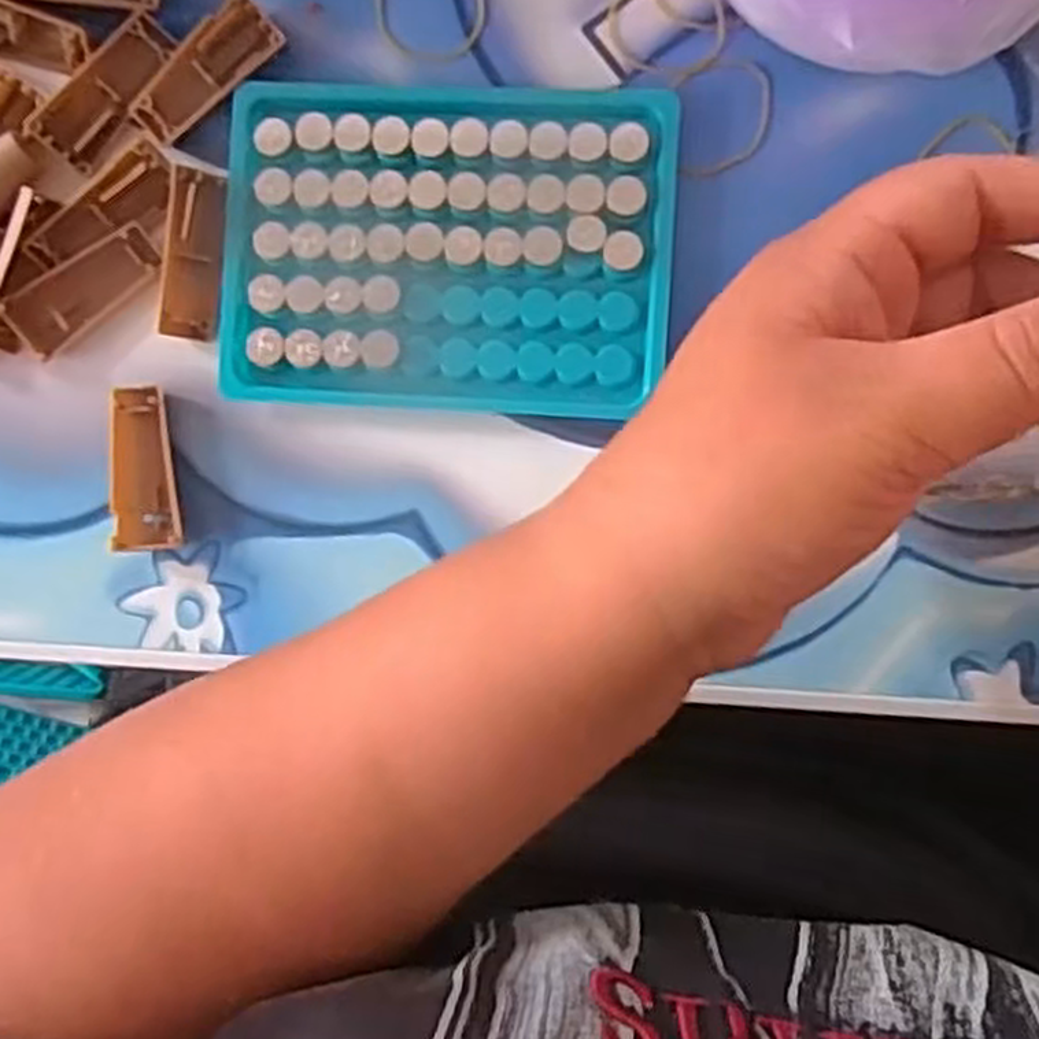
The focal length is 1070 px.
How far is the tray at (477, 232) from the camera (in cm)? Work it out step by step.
Endpoints: (222, 257), (673, 257)
True size ≈ 13.3 cm
Size in the image = 673 - 222 = 451 px
Depth = focal length * true size / size in the image = 1070 * 13.3 / 451 = 31.6 cm
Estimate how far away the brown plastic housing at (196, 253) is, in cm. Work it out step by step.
Endpoints: (200, 169), (184, 339)
True size ≈ 5.1 cm
Size in the image = sqrt((200 - 184)^2 + (339 - 169)^2) = 171 px
Depth = focal length * true size / size in the image = 1070 * 5.1 / 171 = 31.9 cm
